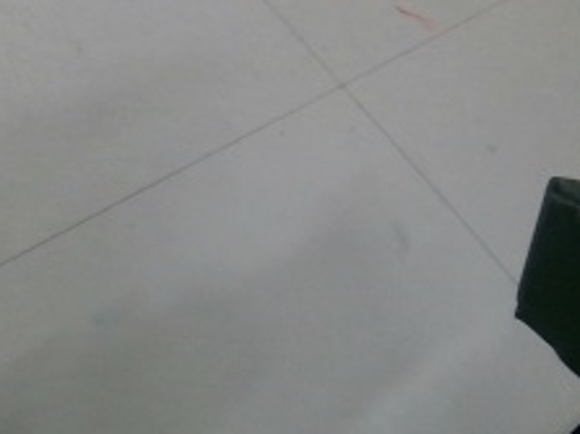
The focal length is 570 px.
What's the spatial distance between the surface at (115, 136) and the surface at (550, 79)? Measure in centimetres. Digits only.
14.1
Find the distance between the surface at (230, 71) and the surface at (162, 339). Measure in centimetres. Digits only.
8.3
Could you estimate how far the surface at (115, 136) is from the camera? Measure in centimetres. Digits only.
14.8
